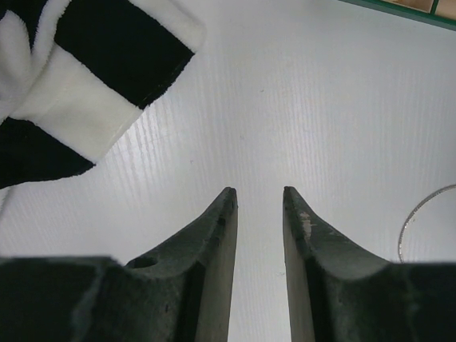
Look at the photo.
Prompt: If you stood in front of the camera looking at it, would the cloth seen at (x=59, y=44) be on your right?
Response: yes

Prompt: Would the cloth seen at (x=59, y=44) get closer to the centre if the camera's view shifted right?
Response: no

